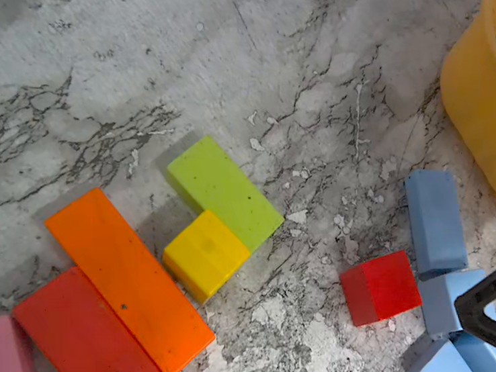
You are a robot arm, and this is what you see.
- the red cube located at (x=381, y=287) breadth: 3.7 cm
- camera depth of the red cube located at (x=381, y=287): 23.0 cm
